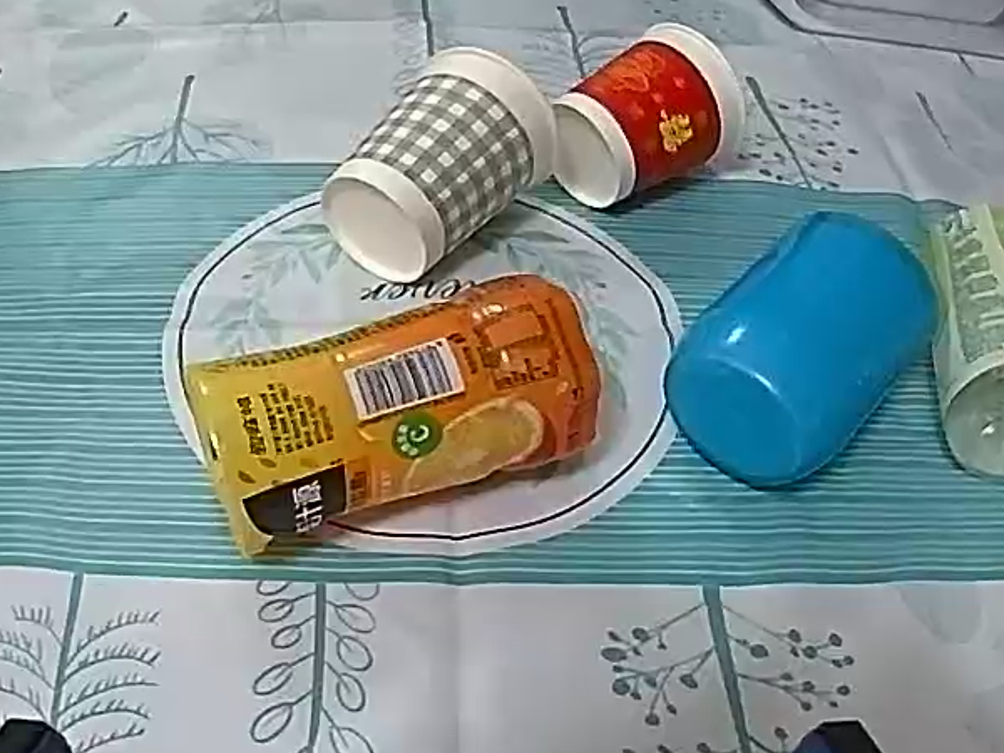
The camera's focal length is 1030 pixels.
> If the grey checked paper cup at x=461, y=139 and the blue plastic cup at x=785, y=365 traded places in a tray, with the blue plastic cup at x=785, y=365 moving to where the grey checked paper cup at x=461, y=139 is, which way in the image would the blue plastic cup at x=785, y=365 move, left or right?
left
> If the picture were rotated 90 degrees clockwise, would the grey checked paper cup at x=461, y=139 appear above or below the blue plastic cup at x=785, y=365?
above
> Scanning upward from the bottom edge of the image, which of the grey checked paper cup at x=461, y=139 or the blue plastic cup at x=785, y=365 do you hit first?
the blue plastic cup
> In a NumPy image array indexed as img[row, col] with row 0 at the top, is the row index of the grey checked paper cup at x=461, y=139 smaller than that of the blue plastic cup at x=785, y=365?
yes
